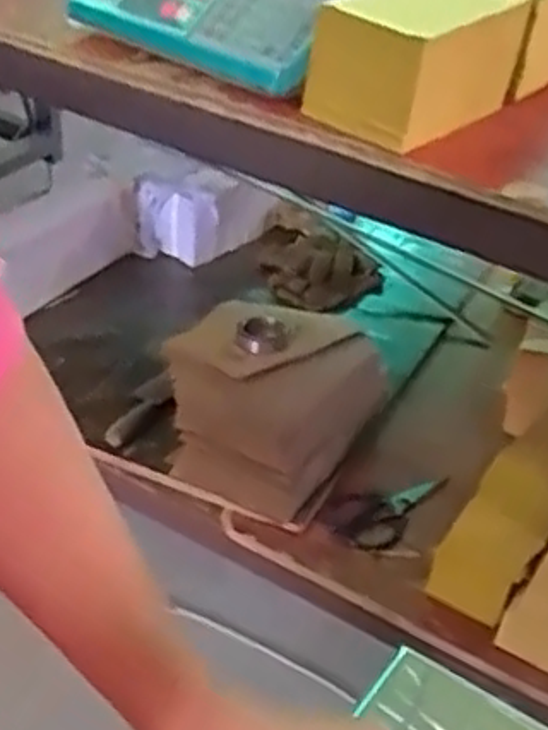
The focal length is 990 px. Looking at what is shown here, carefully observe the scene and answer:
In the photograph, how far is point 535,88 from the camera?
3.210 ft

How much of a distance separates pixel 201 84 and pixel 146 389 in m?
0.452

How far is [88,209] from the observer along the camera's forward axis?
172.9cm

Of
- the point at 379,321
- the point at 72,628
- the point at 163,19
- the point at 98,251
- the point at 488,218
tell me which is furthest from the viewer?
the point at 98,251

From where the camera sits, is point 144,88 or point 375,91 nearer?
point 375,91

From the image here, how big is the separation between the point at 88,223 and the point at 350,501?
2.496ft

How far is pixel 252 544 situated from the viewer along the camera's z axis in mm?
1225

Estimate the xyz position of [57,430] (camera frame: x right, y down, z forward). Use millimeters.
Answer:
(-93, 28, 417)

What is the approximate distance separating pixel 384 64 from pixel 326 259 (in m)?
0.802

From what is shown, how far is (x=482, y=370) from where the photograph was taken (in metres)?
1.448

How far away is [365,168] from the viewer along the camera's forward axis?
0.888 meters

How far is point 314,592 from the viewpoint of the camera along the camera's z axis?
1212 mm

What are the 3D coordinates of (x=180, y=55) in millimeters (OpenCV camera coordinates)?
(-90, -289, 967)

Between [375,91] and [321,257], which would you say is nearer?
[375,91]

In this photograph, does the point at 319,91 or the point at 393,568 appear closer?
the point at 319,91

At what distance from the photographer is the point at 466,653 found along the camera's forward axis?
3.698 feet

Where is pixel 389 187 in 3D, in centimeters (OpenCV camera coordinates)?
(10.0, -15.3, 89.4)

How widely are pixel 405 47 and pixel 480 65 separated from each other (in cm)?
7.4

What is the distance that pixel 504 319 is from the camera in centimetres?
156.8

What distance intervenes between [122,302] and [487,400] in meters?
0.651

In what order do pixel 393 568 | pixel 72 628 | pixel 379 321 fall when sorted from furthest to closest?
pixel 379 321 → pixel 393 568 → pixel 72 628

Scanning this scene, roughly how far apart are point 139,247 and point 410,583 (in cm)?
83.2

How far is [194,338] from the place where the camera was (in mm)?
1341
